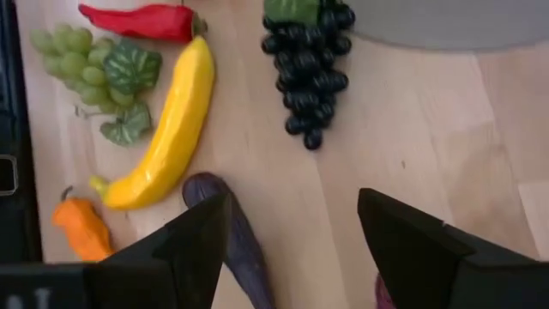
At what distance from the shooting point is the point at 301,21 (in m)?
0.204

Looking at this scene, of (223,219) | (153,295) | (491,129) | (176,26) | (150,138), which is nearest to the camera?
(153,295)

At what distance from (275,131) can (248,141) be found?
27mm

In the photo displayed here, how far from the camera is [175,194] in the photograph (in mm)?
276

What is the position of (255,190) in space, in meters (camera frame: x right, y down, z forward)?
(-0.017, 0.034, 0.255)

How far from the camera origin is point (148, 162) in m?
0.247

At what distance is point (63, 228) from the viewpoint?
27.7 cm

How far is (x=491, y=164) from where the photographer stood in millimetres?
208

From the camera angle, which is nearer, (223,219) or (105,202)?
(223,219)

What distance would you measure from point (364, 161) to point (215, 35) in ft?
0.614

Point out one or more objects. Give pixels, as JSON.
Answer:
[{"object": "eggplant", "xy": [233, 240]}]

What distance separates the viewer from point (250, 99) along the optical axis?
26.2cm

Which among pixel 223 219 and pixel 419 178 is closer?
pixel 223 219

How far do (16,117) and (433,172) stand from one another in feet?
1.505

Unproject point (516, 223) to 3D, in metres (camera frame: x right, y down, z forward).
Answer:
(0.178, 0.051, 0.202)

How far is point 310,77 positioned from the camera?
201 millimetres

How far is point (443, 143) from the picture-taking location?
218mm

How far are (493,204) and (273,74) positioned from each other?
206mm
